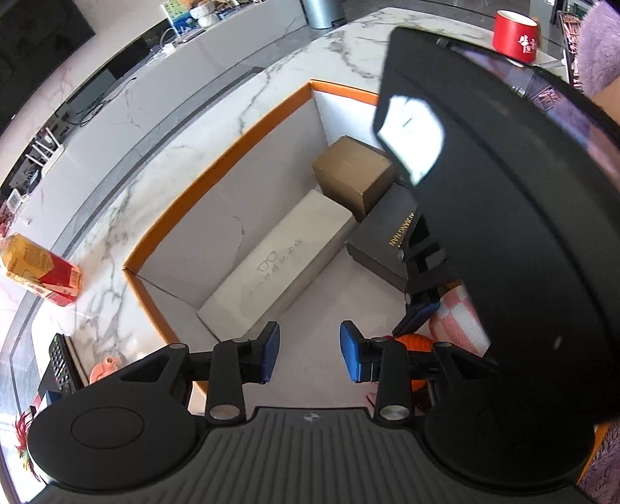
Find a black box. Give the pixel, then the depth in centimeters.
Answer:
(391, 236), 21.2 centimeters

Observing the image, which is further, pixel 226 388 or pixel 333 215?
pixel 333 215

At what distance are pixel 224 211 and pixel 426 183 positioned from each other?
0.181m

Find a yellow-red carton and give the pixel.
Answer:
(39, 271)

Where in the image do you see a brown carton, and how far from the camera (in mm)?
(355, 172), 219 mm

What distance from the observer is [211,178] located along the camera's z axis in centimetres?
19.3

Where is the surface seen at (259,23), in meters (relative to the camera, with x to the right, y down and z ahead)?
(-0.312, -1.405, 1.280)

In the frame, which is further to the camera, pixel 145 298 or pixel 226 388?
pixel 145 298

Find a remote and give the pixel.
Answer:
[58, 360]

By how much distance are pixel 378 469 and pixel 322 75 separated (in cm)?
50.0

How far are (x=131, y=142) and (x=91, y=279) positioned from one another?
1.284m

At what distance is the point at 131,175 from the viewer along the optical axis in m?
1.157

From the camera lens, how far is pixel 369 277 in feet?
0.793

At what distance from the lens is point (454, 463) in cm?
4.0

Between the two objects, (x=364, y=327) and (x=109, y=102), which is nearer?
(x=364, y=327)

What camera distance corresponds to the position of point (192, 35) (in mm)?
1126

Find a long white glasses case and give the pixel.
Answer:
(279, 264)

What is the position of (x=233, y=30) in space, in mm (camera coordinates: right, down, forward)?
(-441, -1299, 1223)

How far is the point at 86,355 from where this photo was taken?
0.945ft

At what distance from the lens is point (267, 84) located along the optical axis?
43.6cm

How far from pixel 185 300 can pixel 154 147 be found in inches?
51.86

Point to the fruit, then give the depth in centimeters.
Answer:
[417,342], 17.2 centimeters

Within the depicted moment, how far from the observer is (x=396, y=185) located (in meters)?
0.232
